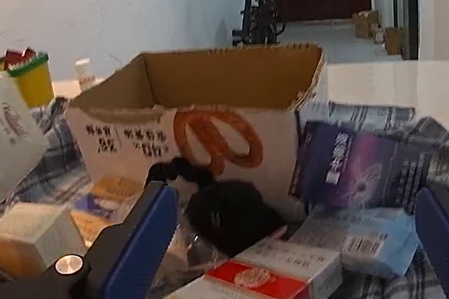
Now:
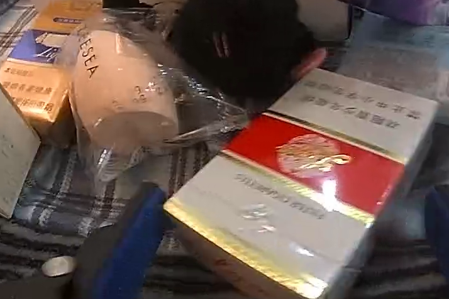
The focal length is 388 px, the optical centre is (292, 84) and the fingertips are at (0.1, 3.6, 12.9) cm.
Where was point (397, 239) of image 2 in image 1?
out of view
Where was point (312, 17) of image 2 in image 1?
[279, 205]
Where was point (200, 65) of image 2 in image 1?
[201, 229]
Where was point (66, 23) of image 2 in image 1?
[116, 194]
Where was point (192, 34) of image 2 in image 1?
[198, 211]
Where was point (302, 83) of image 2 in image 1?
[257, 244]
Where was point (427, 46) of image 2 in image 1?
[345, 221]
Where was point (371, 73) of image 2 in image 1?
[309, 238]
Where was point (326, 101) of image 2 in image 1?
[268, 254]
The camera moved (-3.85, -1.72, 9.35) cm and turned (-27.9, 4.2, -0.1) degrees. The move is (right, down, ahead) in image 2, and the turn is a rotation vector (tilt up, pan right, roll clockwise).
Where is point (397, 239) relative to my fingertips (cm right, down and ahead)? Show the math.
Same point in image 1: out of view, so can't triangulate
Depth ≈ 12.1 cm
Right of the camera ≈ 3.6 cm
Down from the camera ≈ 5.3 cm
From the fingertips = (right, down, depth) - fingertips = (3.6, 5.3, 12.1) - (0.1, 3.6, 12.9) = (3.5, 1.7, -0.8) cm
Would closing now pinch that exact spot? maybe
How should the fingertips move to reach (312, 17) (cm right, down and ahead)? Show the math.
Same point in image 1: (279, 205)
Lens distortion: small
Without the rotation = (279, 205) rotated by (27.9, -4.2, 0.1) degrees = (251, 12)
Disparity in x = 251 - 312 = -61 px
Pixels from centre = 251 - 292 = -41 px
Depth = (focal length · move right - pixels from centre · move ahead) / disparity = (388 · (-3.85) - (-41) · 9.35) / (-61) = (-1493.8 - (-383.35)) / (-61) = -1110.45 / (-61) = 18.2 cm
Right of the camera = (x - centre x) · depth / focal length = (312 - 292) · 18.2 / 388 = 0.9 cm
Down from the camera = (y - centre y) · depth / focal length = (17 - 84) · 18.2 / 388 = -3.1 cm
From the fingertips = (right, down, depth) - fingertips = (0.9, -3.1, 18.2) - (0.1, 3.6, 12.9) = (0.8, -6.7, 5.3) cm
Would closing now pinch that exact spot? no
